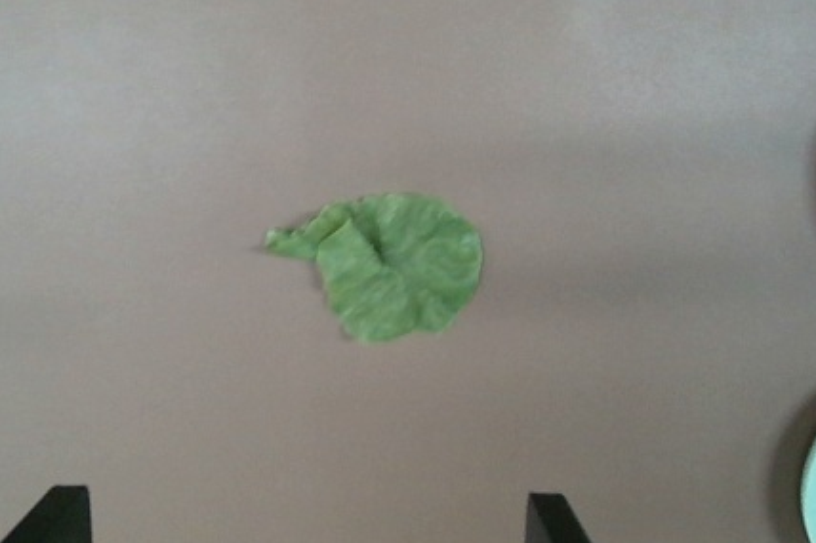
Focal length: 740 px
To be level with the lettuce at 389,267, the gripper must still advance 14 inches.
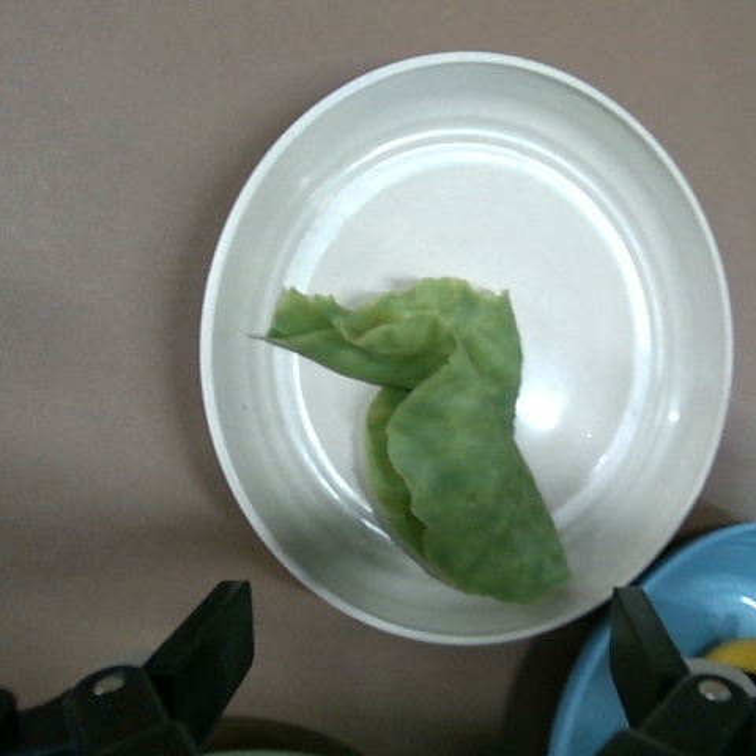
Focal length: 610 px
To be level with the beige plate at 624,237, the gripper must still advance 4 inches.
